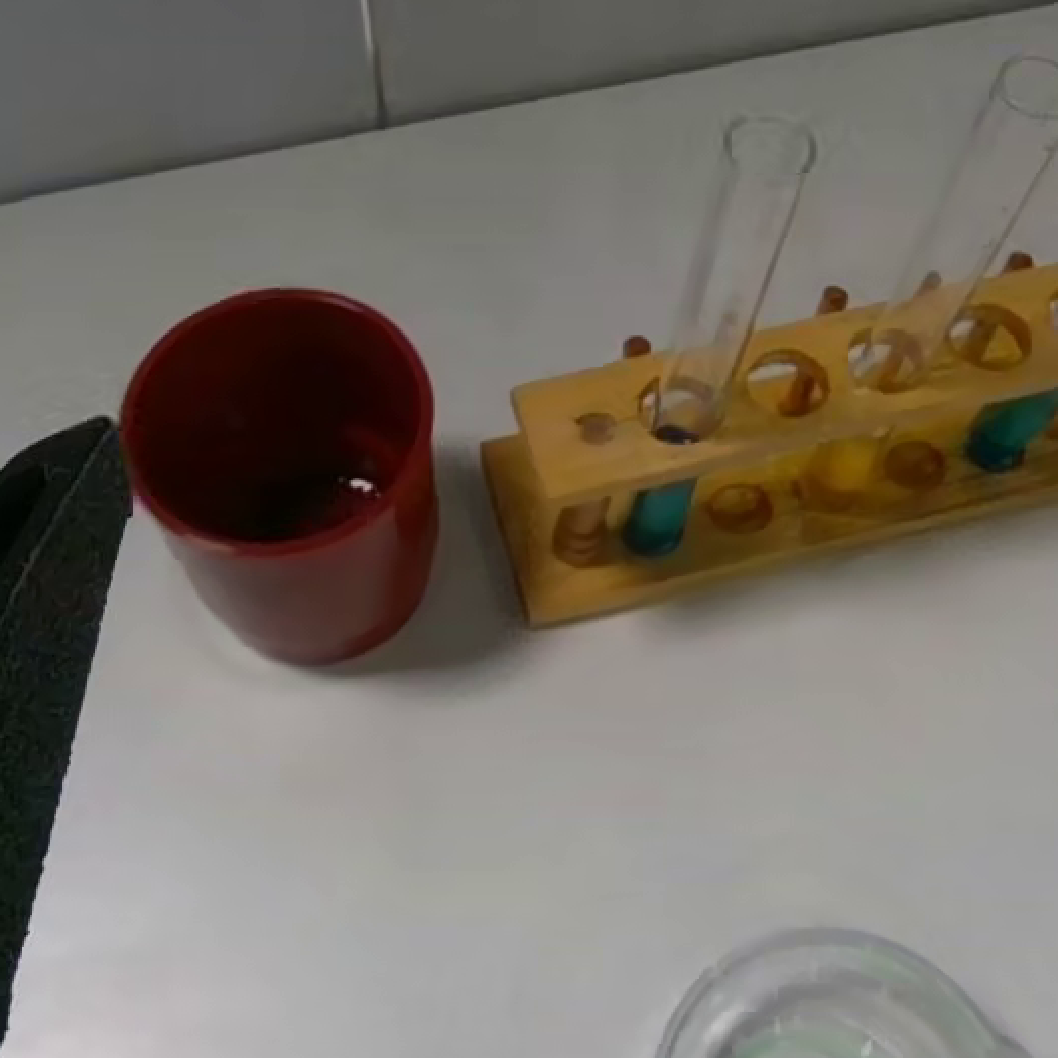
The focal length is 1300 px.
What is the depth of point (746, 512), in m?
0.413
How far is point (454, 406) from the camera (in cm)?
44.9
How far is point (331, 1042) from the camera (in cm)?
35.2
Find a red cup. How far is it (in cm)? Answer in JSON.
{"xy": [273, 418], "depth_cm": 39.6}
